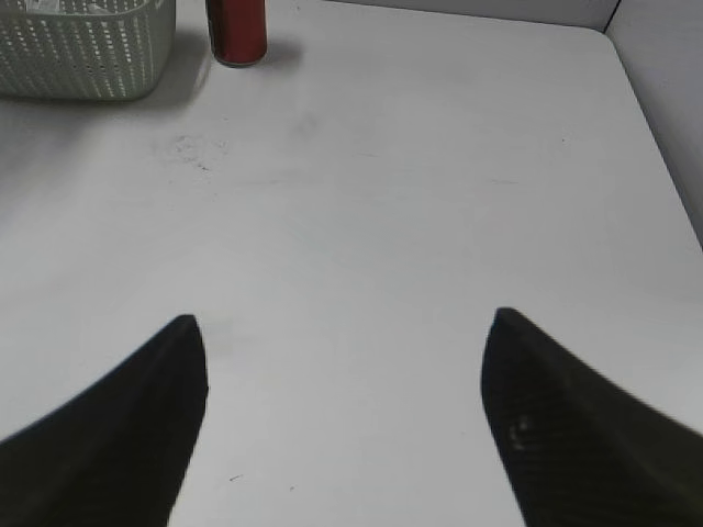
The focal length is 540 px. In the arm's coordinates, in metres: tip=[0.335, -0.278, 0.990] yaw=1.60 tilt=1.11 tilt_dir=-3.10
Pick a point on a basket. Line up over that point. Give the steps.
Basket: at (74, 54)
Where the gripper would land: below the picture
Error right in the picture ≈ -0.213 m
Error up in the picture ≈ 0.336 m
Picture right, in the arm's axes = (cos(yaw), sin(yaw)) = (cos(1.60), sin(1.60)) = (-0.029, 1.000)
Picture up, in the arm's axes = (-sin(yaw), cos(yaw)) = (-1.000, -0.029)
Move = error right × picture right + error up × picture up = -0.213 × (-0.029, 1.000) + 0.336 × (-1.000, -0.029) = (-0.330, -0.223) m
Goal = tip + move = (0.335, -0.278) + (-0.330, -0.223) = (0.005, -0.501) m
Distance to move = √((-0.330)² + (-0.223)²) = 0.398 m
Lined up to begin with (within 0.02 m)? 0.398 ≥ 0.02, so no
